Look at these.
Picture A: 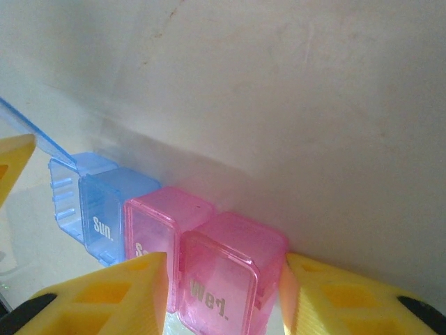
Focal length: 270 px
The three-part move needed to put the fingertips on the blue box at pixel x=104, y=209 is 4.7 centimeters to the left, 1.0 centimeters up and 1.8 centimeters forward.
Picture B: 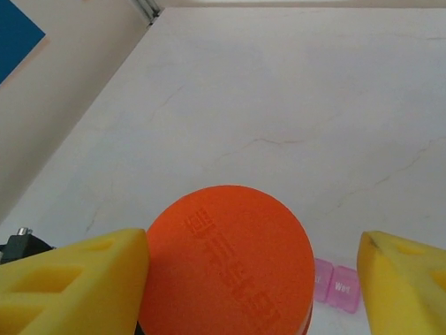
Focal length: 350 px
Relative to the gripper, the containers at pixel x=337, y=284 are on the right.
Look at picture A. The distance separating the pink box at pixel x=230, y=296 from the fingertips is 1.7 centimeters.
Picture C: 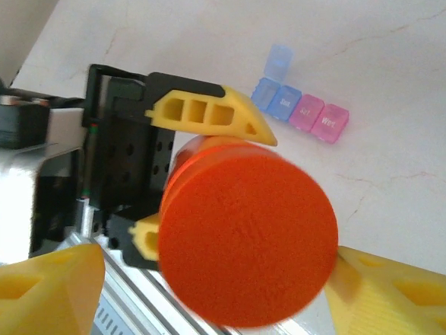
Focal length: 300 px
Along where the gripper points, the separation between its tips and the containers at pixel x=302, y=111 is 26.1 centimeters.
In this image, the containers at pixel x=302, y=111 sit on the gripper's right.
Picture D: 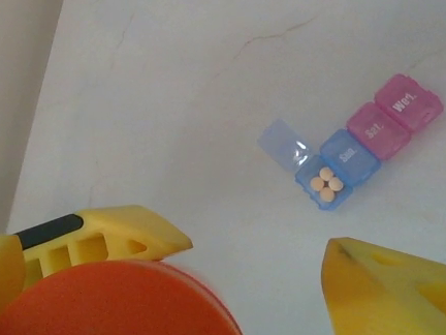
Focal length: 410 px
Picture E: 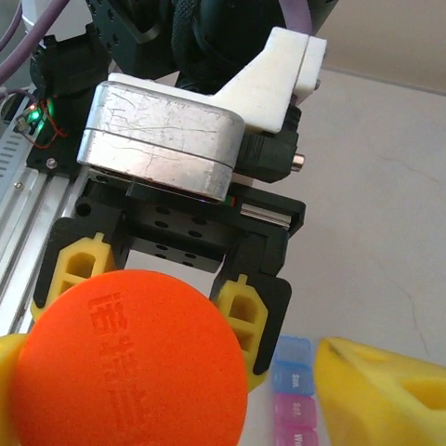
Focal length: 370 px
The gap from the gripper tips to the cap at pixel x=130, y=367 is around 2.2 centimeters.
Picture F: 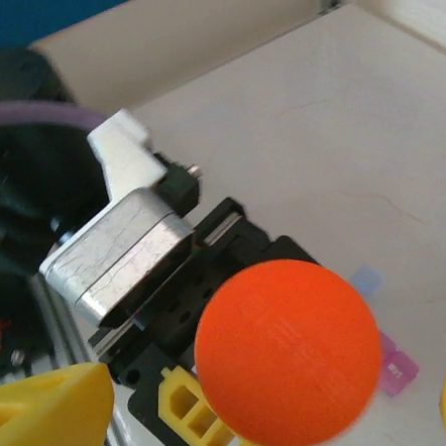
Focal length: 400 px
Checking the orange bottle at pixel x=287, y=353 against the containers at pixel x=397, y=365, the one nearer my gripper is the orange bottle.
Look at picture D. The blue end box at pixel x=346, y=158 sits 25.0 centimeters from the gripper's fingertips.
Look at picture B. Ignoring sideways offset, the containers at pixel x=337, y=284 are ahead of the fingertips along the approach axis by 17.0 centimeters.
